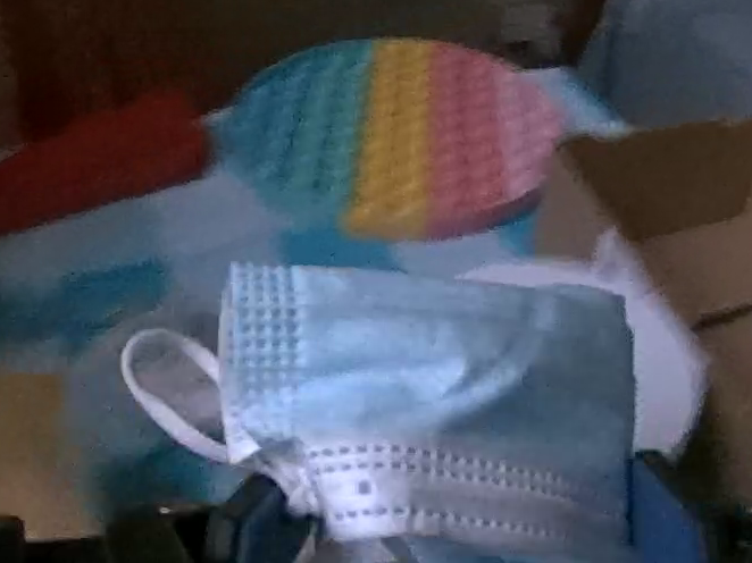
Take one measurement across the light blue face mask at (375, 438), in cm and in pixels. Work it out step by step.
Physical size ≈ 4.4 cm
Opposite edges: (368, 539), (389, 273)
Size in the image = sqrt((389 - 368)^2 + (539 - 273)^2) = 267 px
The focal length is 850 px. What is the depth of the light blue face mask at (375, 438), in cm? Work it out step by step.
Distance from the camera = focal length * physical size / size in the image = 850 * 4.4 / 267 = 14.0 cm
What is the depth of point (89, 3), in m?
0.609
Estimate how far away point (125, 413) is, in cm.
32.2
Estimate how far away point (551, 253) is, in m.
0.382
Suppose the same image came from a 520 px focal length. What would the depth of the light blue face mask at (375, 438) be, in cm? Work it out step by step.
Distance from the camera = focal length * physical size / size in the image = 520 * 4.4 / 267 = 8.6 cm
